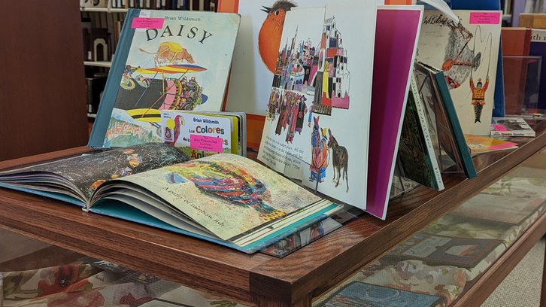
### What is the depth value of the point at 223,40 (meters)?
1.47

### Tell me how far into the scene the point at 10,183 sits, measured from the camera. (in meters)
1.25

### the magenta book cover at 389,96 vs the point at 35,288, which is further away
point at 35,288

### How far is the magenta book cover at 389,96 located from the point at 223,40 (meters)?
0.45

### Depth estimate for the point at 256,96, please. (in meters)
1.51

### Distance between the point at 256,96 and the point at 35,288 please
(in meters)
0.50

